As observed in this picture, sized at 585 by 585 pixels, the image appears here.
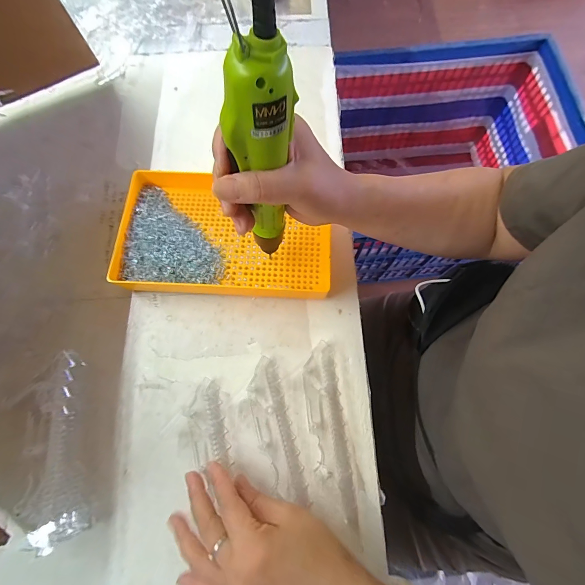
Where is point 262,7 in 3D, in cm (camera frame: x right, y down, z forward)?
(-1.4, -13.0, 14.1)

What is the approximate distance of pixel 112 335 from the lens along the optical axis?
1.172 ft

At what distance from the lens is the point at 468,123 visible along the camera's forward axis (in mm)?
1174

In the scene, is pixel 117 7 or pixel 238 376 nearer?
pixel 238 376

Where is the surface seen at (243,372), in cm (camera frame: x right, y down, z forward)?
(-5.4, 8.9, 34.3)

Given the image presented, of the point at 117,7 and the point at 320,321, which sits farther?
the point at 117,7

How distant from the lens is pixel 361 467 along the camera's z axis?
31.4cm

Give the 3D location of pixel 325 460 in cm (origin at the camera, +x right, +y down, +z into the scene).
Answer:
(3.3, 17.1, 31.4)

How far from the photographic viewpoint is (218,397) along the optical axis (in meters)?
0.334

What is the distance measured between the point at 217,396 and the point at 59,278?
0.239m

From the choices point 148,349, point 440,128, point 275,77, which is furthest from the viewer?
point 440,128

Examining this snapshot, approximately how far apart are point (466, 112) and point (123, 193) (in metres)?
1.229

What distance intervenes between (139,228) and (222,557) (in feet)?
1.089

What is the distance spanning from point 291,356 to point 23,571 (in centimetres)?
31.7

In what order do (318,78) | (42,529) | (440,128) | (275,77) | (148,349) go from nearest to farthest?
(275,77)
(42,529)
(148,349)
(318,78)
(440,128)

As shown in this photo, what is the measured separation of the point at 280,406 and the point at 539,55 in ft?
4.124

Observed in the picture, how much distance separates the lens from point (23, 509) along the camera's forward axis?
26.3 cm

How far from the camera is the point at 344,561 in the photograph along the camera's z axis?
0.774 feet

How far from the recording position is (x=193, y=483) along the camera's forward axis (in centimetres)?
28.2

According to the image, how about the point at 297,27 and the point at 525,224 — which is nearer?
the point at 525,224

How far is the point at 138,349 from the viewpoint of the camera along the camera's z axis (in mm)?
352

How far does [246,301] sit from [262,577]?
9.60 inches

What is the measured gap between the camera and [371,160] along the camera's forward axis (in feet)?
4.122
